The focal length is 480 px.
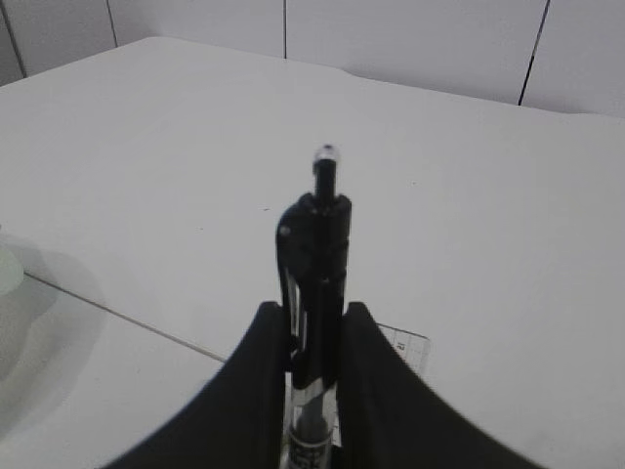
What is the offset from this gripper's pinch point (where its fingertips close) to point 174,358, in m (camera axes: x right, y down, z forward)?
(-0.093, 0.070, 0.203)

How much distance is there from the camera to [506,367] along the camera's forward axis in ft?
1.051

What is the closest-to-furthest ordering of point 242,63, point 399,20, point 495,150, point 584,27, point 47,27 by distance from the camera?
point 495,150
point 584,27
point 399,20
point 242,63
point 47,27

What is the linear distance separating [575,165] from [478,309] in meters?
0.283

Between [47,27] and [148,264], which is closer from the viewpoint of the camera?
[148,264]

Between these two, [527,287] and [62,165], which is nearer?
[527,287]

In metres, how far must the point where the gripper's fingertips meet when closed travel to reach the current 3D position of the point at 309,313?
0.012

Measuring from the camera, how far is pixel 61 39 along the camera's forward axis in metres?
1.102

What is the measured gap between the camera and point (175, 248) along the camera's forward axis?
418 mm

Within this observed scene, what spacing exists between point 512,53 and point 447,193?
12.15 inches

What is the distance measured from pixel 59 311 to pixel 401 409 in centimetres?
35.3

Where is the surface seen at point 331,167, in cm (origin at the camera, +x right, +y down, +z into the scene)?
(0.4, -1.0, 9.9)

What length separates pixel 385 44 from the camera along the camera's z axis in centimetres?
75.8

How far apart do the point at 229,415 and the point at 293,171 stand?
466 millimetres

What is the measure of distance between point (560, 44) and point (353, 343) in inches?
27.03

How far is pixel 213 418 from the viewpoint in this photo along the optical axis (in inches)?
2.80

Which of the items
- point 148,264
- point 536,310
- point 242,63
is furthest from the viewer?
point 242,63

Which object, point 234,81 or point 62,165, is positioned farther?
point 234,81

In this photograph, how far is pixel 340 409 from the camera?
0.356 feet

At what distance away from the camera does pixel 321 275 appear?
0.105m

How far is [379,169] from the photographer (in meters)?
0.535

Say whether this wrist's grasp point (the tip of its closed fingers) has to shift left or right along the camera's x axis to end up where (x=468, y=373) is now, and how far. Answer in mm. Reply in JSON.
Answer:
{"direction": "right", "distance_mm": 102}

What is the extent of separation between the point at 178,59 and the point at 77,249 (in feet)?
1.718

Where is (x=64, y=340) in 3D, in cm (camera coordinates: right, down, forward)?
(-17.4, 8.7, 33.6)

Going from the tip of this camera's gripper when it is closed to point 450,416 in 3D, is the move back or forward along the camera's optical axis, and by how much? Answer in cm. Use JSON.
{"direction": "back", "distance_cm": 5.0}

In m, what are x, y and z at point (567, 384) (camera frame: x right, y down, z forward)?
(0.163, 0.108, 0.311)

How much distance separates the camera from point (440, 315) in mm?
358
